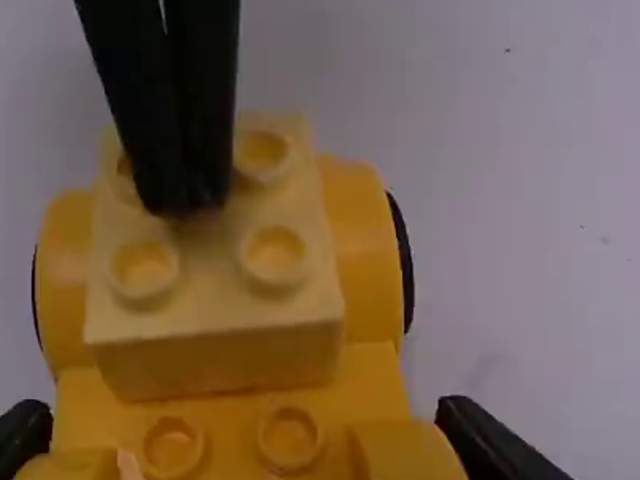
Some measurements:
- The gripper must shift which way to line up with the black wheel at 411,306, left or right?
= right
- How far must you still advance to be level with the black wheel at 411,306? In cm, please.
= 1.9
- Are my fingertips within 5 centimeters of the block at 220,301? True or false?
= True
